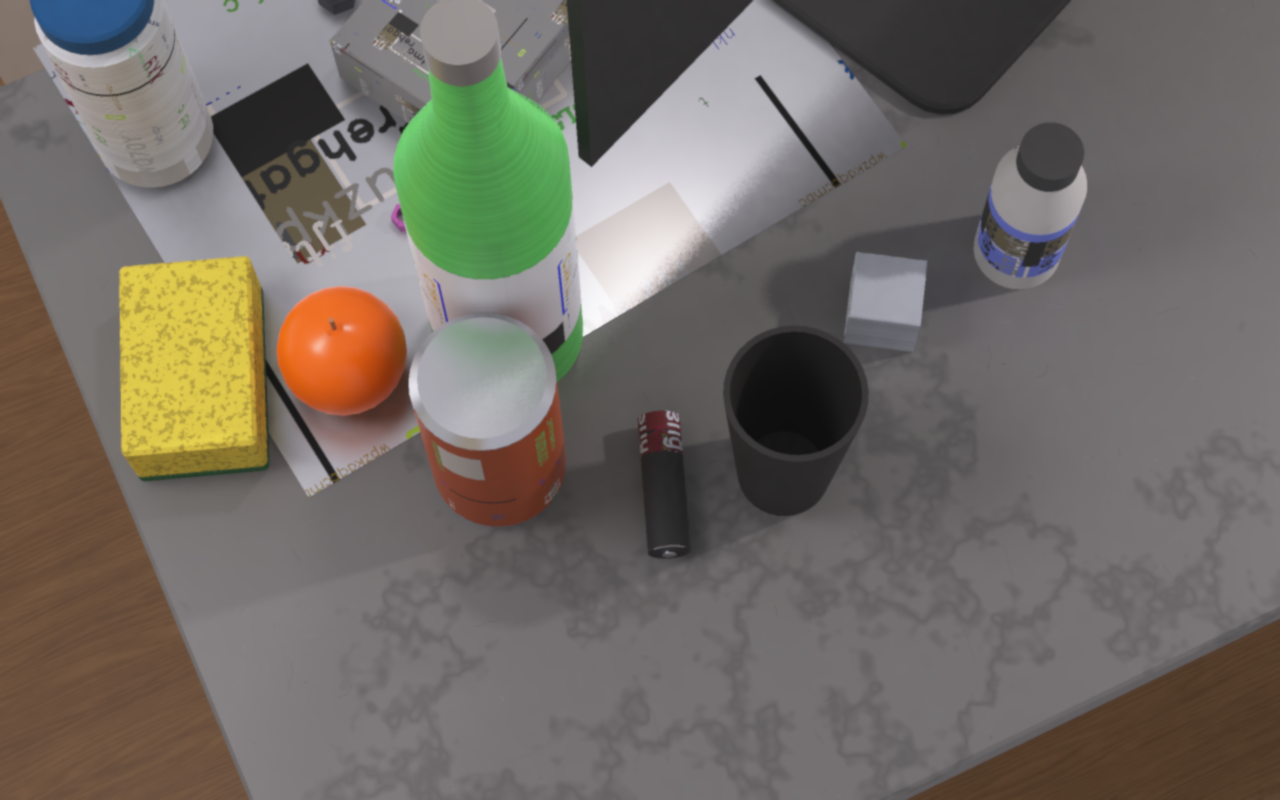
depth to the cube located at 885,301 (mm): 1113
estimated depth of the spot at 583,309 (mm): 1151
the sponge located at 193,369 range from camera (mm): 1097
